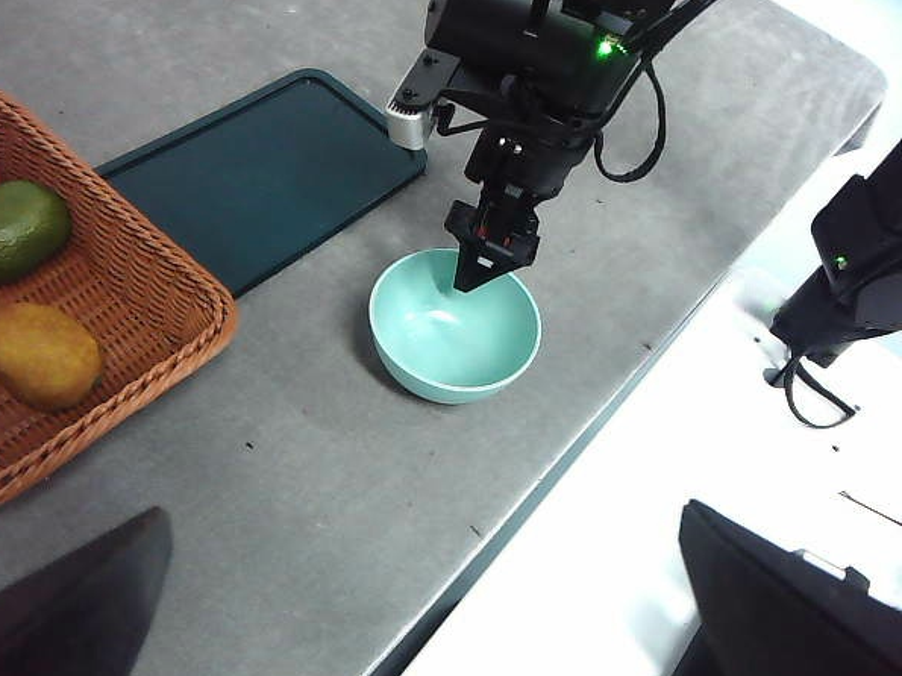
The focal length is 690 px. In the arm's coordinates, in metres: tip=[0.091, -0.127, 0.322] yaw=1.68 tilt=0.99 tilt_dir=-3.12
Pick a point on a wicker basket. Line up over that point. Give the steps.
Wicker basket: at (161, 311)
Spot straight below the gripper: below the picture
Gap right in the picture ≈ -0.147 m
Gap up in the picture ≈ 0.248 m
Picture right, in the arm's axes = (cos(yaw), sin(yaw)) = (cos(1.68), sin(1.68)) = (-0.109, 0.994)
Picture up, in the arm's axes = (-sin(yaw), cos(yaw)) = (-0.994, -0.109)
Move = gap right * picture right + gap up * picture up = -0.147 * (-0.109, 0.994) + 0.248 * (-0.994, -0.109) = (-0.230, -0.173) m
Goal = tip + move = (0.091, -0.127) + (-0.230, -0.173) = (-0.139, -0.300) m
Distance to move = sqrt((-0.230)^2 + (-0.173)^2) = 0.288 m
Lined up already (within 0.02 m)? 0.288 >= 0.02, so no
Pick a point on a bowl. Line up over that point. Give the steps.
Bowl: at (455, 334)
Spot straight below the gripper: below the picture
Gap right in the picture ≈ 0.058 m
Gap up in the picture ≈ 0.268 m
Picture right, in the arm's axes = (cos(yaw), sin(yaw)) = (cos(1.68), sin(1.68)) = (-0.109, 0.994)
Picture up, in the arm's axes = (-sin(yaw), cos(yaw)) = (-0.994, -0.109)
Move = gap right * picture right + gap up * picture up = 0.058 * (-0.109, 0.994) + 0.268 * (-0.994, -0.109) = (-0.273, 0.028) m
Goal = tip + move = (0.091, -0.127) + (-0.273, 0.028) = (-0.182, -0.099) m
Distance to move = sqrt((-0.273)^2 + 0.028^2) = 0.274 m
Lined up already (within 0.02 m)? 0.274 >= 0.02, so no
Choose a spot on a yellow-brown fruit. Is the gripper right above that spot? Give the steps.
Yellow-brown fruit: at (38, 355)
Spot straight below the gripper: below the picture
Gap right in the picture ≈ -0.198 m
Gap up in the picture ≈ 0.189 m
Picture right, in the arm's axes = (cos(yaw), sin(yaw)) = (cos(1.68), sin(1.68)) = (-0.109, 0.994)
Picture up, in the arm's axes = (-sin(yaw), cos(yaw)) = (-0.994, -0.109)
Move = gap right * picture right + gap up * picture up = -0.198 * (-0.109, 0.994) + 0.189 * (-0.994, -0.109) = (-0.166, -0.217) m
Goal = tip + move = (0.091, -0.127) + (-0.166, -0.217) = (-0.075, -0.344) m
Distance to move = sqrt((-0.166)^2 + (-0.217)^2) = 0.273 m
Lined up (within 0.02 m)? 0.273 >= 0.02, so no
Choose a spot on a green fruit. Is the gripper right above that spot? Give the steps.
Green fruit: at (6, 229)
Spot straight below the gripper: below the picture
Gap right in the picture ≈ -0.241 m
Gap up in the picture ≈ 0.277 m
Picture right, in the arm's axes = (cos(yaw), sin(yaw)) = (cos(1.68), sin(1.68)) = (-0.109, 0.994)
Picture up, in the arm's axes = (-sin(yaw), cos(yaw)) = (-0.994, -0.109)
Move = gap right * picture right + gap up * picture up = -0.241 * (-0.109, 0.994) + 0.277 * (-0.994, -0.109) = (-0.249, -0.270) m
Goal = tip + move = (0.091, -0.127) + (-0.249, -0.270) = (-0.158, -0.397) m
Distance to move = sqrt((-0.249)^2 + (-0.270)^2) = 0.367 m
Lined up (within 0.02 m)? 0.367 >= 0.02, so no
